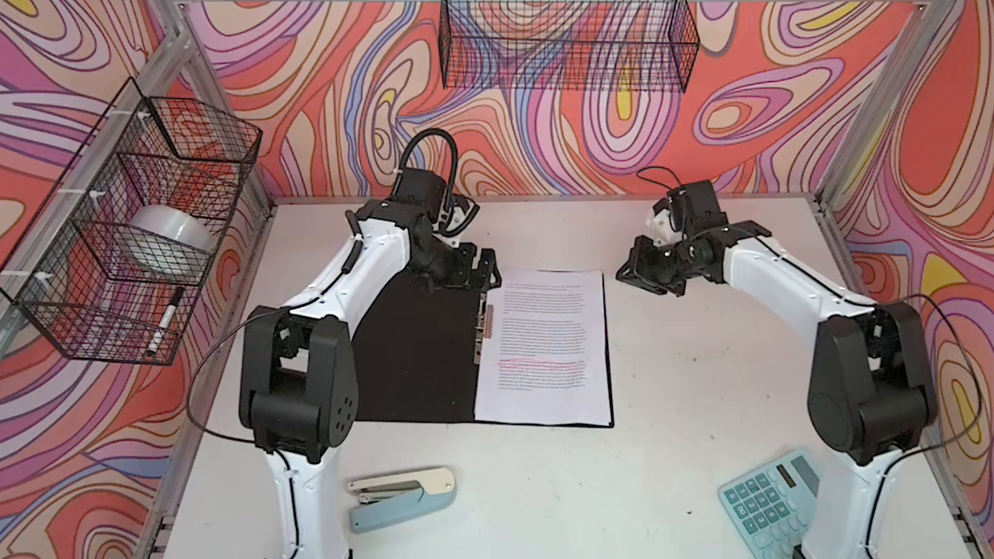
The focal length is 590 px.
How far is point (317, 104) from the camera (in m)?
1.100
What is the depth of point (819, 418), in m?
0.571
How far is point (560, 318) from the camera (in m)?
1.050
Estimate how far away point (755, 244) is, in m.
0.695
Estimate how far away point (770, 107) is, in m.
1.128
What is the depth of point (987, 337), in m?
0.848
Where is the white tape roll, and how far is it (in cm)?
(172, 221), 75.4 cm
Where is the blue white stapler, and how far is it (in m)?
(397, 495), 0.823 m
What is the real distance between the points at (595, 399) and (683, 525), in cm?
21.7
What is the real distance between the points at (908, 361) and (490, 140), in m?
0.830
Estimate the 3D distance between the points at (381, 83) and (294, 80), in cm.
15.5
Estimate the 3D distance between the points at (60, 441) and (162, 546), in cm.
21.5
